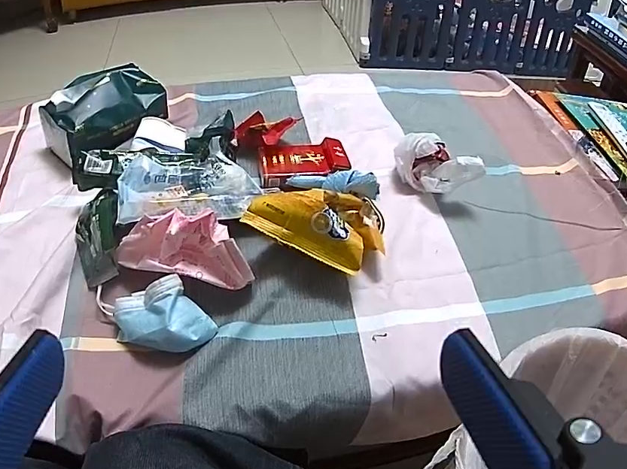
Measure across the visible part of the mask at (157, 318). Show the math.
Actual span ≈ 5.8 cm
Edge pixels: (151, 284), (164, 351)
Span in pixels = √((164 - 151)² + (351 - 284)²) = 68 px
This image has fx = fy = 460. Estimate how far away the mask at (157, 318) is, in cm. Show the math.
Distance from the camera = focal length · actual span / span in pixels = 460 · 5.8 / 68 = 39.2 cm
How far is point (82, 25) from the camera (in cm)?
228.2
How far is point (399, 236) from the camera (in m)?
0.49
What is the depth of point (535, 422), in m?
0.07
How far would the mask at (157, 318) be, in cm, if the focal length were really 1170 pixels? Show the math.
Distance from the camera = focal length · actual span / span in pixels = 1170 · 5.8 / 68 = 99.8 cm
